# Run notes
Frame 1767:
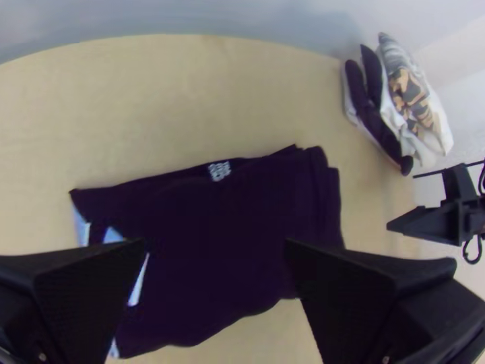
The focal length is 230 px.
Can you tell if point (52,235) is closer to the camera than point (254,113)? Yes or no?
Yes

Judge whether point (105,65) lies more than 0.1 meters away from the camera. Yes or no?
Yes

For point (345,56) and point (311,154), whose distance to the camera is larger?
point (345,56)

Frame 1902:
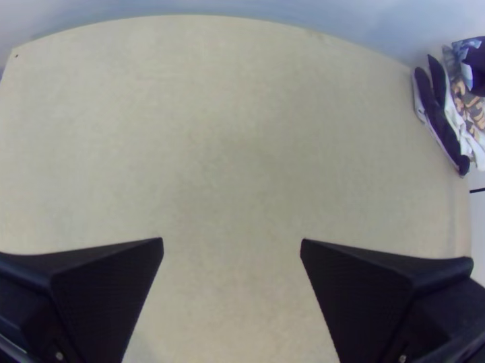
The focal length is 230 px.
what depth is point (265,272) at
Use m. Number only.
0.279

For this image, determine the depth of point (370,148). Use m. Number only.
0.364

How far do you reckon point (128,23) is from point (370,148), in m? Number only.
0.465

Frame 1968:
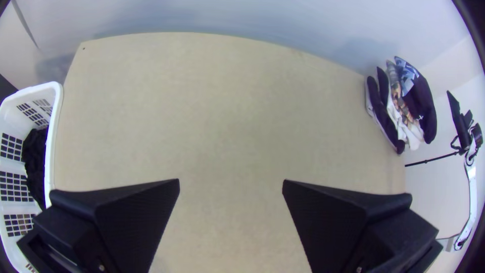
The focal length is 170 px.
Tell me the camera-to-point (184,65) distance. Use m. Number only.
0.328

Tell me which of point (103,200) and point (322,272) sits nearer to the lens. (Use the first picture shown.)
point (322,272)

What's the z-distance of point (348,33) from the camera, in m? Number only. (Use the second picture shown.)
0.505

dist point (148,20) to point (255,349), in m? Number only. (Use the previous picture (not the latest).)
0.528

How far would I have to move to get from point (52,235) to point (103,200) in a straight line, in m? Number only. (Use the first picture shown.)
0.081

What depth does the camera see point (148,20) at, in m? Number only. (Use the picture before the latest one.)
0.293

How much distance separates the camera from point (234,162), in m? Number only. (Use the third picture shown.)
0.307

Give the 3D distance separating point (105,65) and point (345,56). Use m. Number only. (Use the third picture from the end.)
0.742

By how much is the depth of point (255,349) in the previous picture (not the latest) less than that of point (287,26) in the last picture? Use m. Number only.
0.203

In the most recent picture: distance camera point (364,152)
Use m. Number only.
0.409

